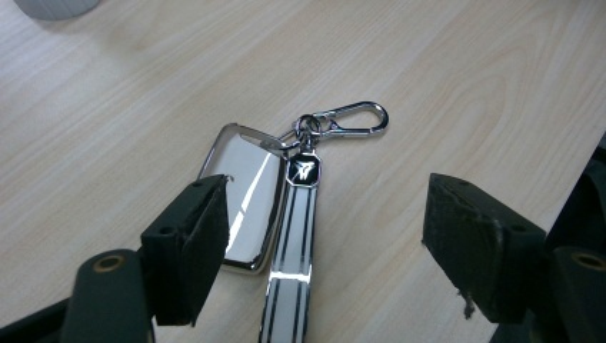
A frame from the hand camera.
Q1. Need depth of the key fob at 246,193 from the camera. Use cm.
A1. 14.2 centimetres

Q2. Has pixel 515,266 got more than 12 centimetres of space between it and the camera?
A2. no

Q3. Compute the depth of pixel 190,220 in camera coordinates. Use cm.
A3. 7.3 centimetres

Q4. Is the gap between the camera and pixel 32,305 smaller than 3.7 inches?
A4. no

